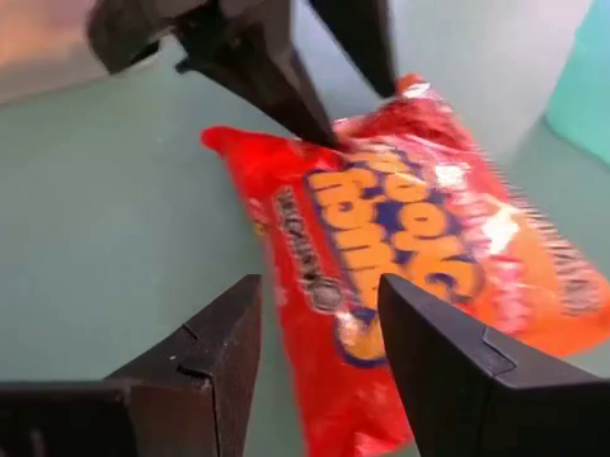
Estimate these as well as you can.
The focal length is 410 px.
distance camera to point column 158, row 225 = 193 mm
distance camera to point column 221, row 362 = 63 mm
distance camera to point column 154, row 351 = 66 mm
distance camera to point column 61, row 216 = 193 mm
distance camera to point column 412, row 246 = 136 mm
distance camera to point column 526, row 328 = 124 mm
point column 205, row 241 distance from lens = 188 mm
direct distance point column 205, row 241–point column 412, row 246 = 96 mm
